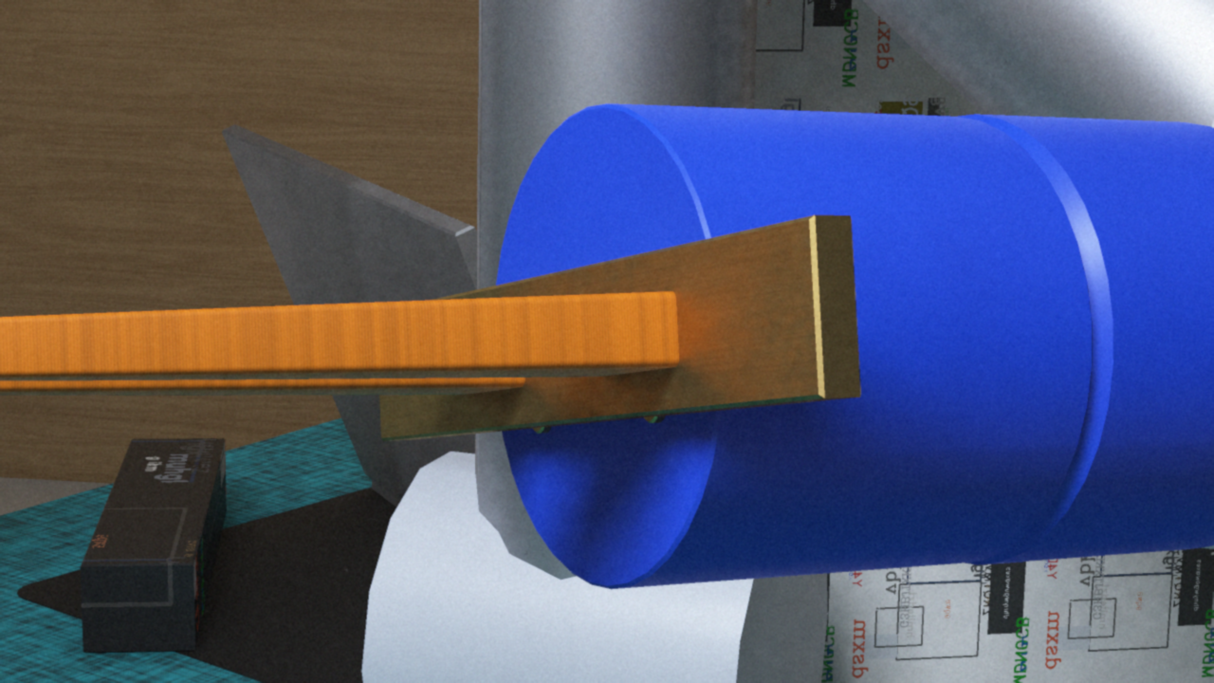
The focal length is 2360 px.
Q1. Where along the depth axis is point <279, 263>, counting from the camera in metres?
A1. 1.119 m

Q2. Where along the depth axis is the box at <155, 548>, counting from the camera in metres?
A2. 0.943 m

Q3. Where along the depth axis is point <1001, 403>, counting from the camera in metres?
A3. 0.328 m

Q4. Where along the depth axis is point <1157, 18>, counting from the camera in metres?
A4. 0.428 m

